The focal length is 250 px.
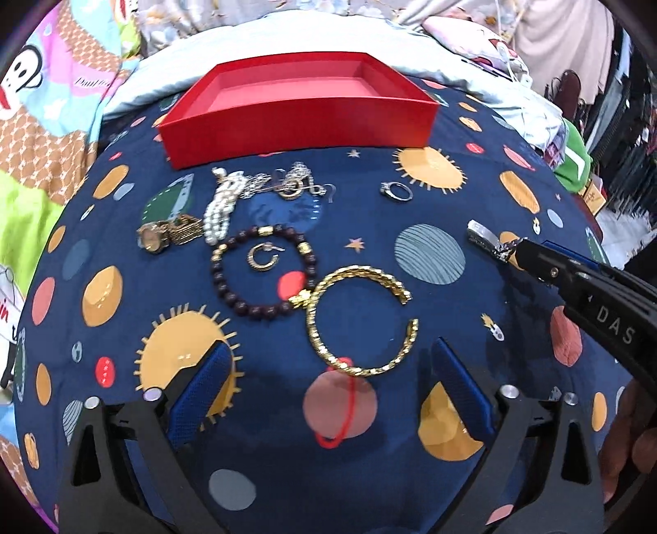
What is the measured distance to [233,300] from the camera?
129 mm

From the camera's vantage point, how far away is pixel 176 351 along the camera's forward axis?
11.5 cm

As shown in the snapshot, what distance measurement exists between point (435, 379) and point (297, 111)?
0.668 ft

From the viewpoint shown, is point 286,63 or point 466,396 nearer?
point 466,396

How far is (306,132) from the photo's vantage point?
188 mm

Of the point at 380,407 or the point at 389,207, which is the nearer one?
the point at 380,407

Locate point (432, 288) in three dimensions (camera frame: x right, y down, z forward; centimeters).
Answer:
(6.1, 1.3, 14.0)

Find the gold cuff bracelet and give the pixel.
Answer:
(361, 321)

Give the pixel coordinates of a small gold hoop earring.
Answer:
(263,257)

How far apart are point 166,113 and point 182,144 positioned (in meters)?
0.219

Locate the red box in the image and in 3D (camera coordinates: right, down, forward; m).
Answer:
[296,107], at (-0.025, -0.123, 0.166)

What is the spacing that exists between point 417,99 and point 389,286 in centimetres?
19.7

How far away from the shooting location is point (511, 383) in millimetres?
108

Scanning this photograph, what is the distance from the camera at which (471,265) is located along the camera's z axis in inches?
5.89

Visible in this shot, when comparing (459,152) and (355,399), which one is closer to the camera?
(355,399)

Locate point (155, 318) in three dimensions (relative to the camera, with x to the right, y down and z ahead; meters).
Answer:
(-0.103, 0.031, 0.123)

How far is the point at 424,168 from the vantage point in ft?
0.650

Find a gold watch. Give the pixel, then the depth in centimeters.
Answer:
(168, 234), 14.5 centimeters

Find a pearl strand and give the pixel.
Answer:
[222, 210]

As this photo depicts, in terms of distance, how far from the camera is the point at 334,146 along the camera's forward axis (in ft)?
0.672

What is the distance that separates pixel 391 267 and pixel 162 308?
0.141 metres

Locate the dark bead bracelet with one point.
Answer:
(263,279)

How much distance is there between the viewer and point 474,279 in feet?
0.473
